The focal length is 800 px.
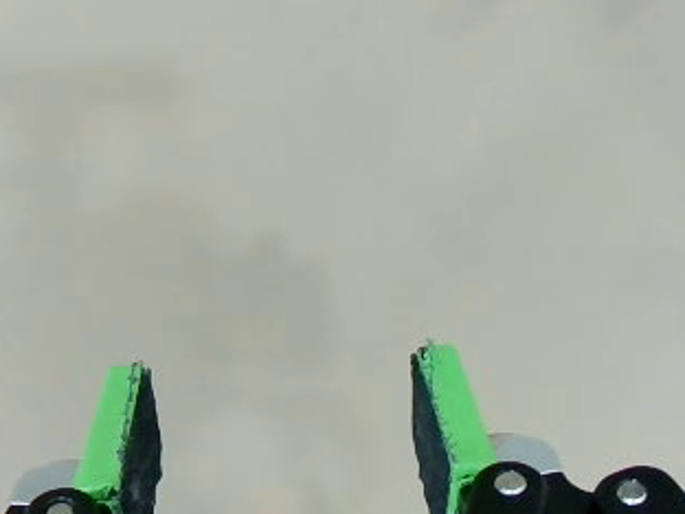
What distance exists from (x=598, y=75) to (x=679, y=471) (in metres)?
0.192

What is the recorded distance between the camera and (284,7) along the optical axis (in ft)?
0.849

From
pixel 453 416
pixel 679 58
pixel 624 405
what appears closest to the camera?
pixel 453 416

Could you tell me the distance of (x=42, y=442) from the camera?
296mm

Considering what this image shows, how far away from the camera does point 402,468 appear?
0.322 m

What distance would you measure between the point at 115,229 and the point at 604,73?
0.620ft

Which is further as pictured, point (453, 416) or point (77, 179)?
point (77, 179)

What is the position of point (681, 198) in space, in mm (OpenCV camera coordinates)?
(138, -21, 303)

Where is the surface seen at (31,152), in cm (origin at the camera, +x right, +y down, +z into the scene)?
(-10.8, -3.6, 26.1)

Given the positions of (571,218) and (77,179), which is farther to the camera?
(571,218)

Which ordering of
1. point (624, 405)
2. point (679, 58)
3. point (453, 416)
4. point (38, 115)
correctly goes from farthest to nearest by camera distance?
point (624, 405) > point (679, 58) > point (38, 115) > point (453, 416)

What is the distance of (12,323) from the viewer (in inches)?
10.99

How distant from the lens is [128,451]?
120mm

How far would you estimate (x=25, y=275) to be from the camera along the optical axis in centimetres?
27.4

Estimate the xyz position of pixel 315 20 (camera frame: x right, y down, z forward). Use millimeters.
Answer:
(-8, -80, 262)

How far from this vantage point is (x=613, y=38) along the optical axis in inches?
10.96

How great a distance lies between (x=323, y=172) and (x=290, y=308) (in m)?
0.052

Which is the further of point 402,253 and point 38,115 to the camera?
point 402,253

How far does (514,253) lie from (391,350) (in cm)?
5.9

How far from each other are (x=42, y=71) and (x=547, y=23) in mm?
180

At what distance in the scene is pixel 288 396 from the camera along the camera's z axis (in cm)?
30.4

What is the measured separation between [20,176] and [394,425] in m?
0.172

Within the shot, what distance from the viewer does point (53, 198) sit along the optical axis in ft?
0.877
